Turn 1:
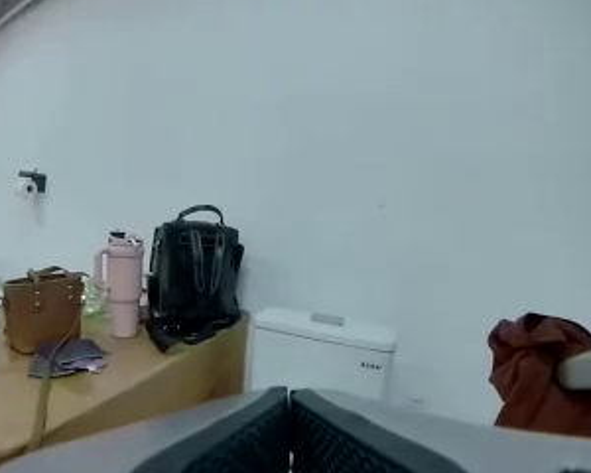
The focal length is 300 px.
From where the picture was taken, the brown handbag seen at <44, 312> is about 51.9 centimetres away.
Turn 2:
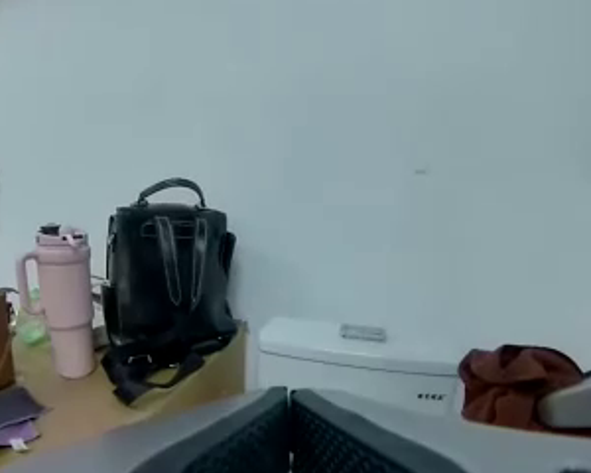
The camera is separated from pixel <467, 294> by 61.0 centimetres.
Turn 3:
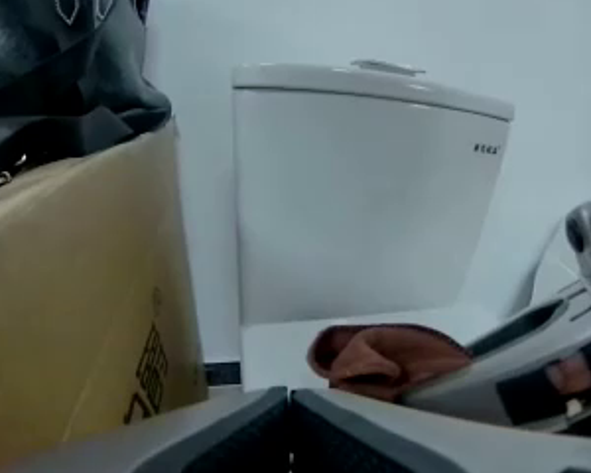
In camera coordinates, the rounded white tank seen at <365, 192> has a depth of 33.4 centimetres.
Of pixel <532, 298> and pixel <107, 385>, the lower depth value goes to pixel <107, 385>.
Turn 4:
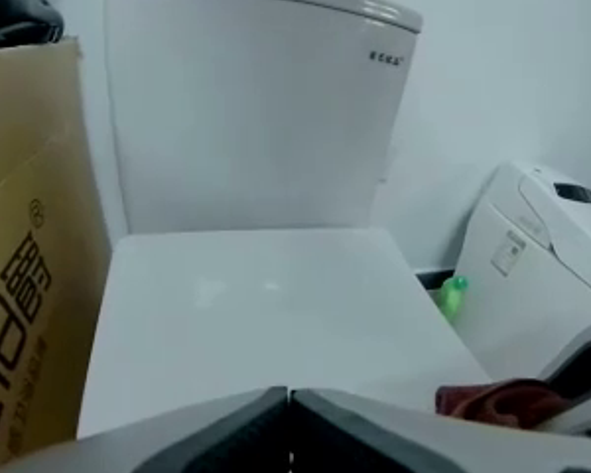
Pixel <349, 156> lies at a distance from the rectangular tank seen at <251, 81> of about 15.7 centimetres.
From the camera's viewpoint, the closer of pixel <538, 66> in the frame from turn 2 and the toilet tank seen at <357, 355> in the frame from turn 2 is the toilet tank seen at <357, 355> in the frame from turn 2.
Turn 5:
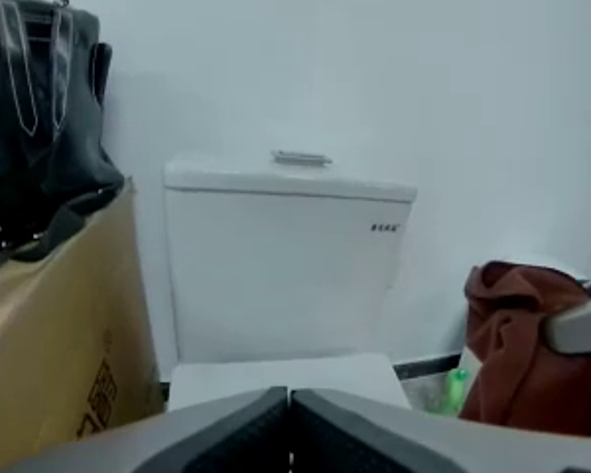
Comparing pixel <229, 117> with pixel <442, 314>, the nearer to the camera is pixel <229, 117>.
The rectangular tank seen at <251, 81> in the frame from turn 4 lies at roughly 29.7 centimetres from the camera.
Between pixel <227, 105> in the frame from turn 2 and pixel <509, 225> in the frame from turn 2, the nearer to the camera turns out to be pixel <509, 225> in the frame from turn 2.
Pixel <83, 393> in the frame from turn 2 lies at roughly 38.4 centimetres from the camera.
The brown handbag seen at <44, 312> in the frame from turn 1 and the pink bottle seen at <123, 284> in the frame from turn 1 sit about 19.4 centimetres from each other.
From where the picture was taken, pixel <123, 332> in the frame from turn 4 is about 23.1 centimetres away.
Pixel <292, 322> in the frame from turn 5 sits 46.1 centimetres from the camera.
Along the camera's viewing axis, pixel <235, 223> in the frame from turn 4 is 38.8 centimetres out.
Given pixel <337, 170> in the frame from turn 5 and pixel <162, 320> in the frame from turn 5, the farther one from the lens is pixel <162, 320> in the frame from turn 5.
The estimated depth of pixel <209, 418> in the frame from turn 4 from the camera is 7.9 centimetres.
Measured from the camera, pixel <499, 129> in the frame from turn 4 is 68.1 centimetres away.
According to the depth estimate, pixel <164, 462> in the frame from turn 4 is 5.6 centimetres from the camera.
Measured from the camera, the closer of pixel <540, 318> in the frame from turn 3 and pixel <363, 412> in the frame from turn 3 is pixel <363, 412> in the frame from turn 3.
